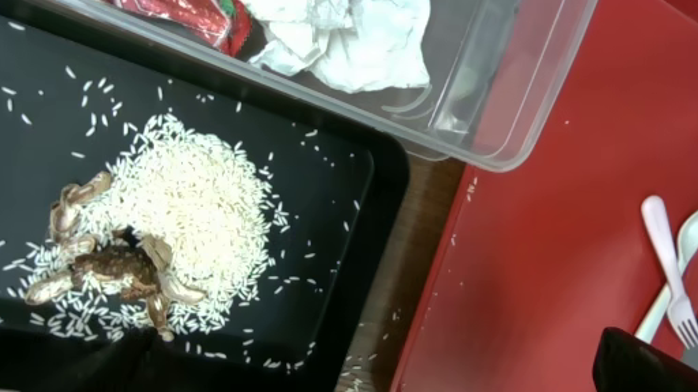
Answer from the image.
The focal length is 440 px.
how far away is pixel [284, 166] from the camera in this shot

Around 28.4 centimetres.

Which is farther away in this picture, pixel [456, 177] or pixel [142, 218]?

Pixel [456, 177].

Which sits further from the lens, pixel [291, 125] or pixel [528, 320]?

Pixel [528, 320].

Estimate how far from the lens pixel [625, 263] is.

Around 37.7 centimetres.

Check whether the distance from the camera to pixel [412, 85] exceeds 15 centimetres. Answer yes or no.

Yes.

